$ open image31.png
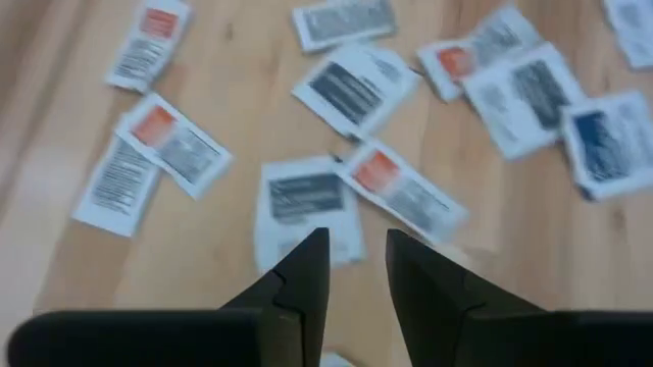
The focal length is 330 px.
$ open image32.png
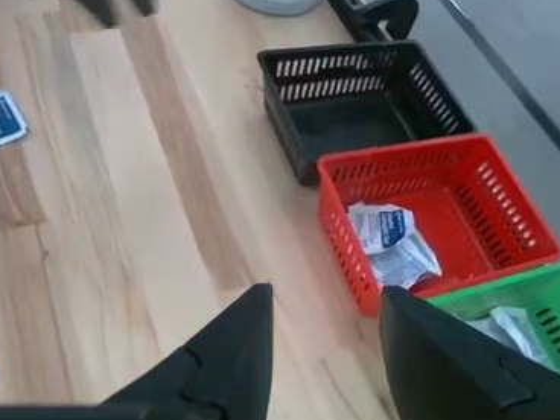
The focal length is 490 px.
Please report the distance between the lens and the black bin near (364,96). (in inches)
18.2 inches, roughly.
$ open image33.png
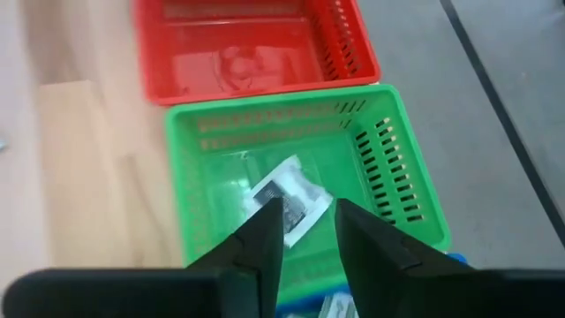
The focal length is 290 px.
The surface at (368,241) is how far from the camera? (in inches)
Depth: 2.9 inches.
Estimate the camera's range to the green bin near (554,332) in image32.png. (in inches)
I'd say 13.9 inches.
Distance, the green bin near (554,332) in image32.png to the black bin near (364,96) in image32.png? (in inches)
approx 10.0 inches
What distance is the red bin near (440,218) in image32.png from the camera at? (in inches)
15.9 inches from the camera.
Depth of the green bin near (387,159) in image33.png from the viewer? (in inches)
It's 8.2 inches away.
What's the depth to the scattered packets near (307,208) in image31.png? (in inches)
Its depth is about 6.7 inches.
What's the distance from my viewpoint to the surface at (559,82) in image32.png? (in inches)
It's roughly 81.2 inches from the lens.
